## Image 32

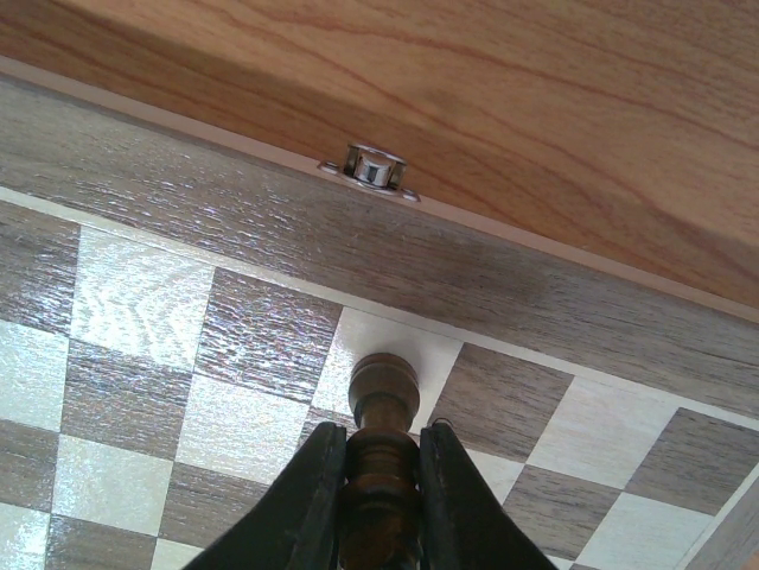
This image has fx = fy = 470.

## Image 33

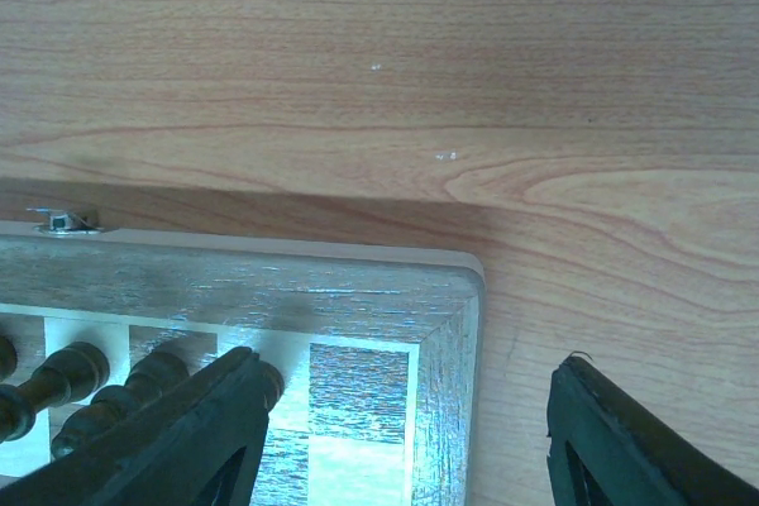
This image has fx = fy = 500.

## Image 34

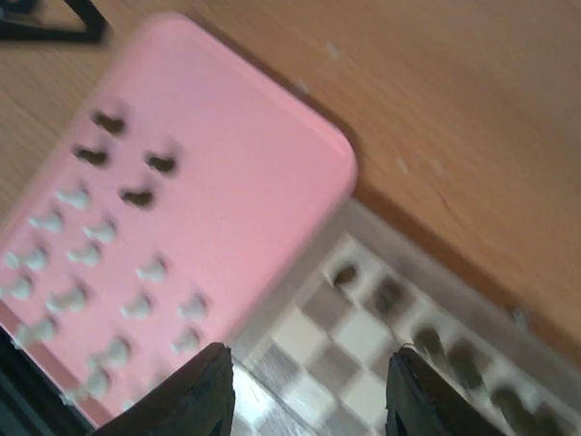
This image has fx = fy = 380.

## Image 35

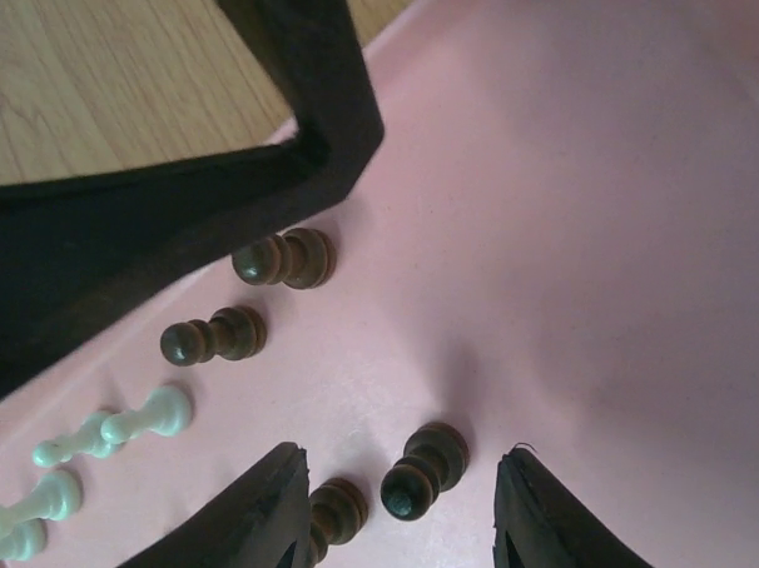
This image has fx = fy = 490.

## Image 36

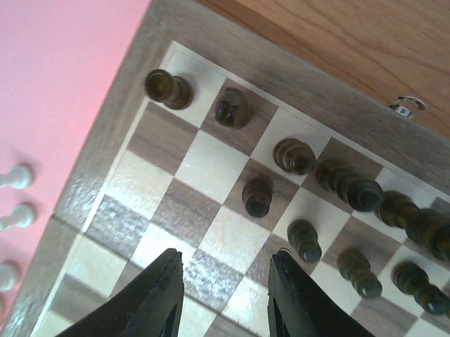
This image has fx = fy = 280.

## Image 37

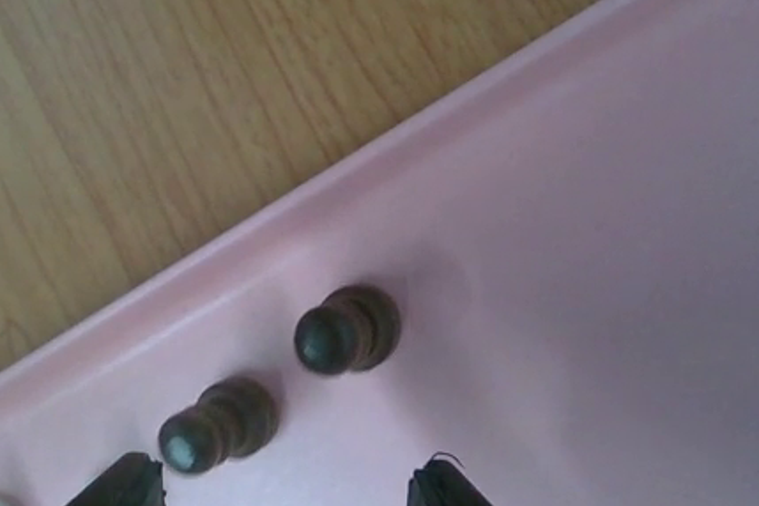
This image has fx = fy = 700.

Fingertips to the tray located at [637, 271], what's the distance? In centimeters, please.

Approx. 6.9 centimeters.

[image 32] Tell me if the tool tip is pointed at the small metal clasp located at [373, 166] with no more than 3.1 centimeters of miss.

No.

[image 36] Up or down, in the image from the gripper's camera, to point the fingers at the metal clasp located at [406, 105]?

Up.

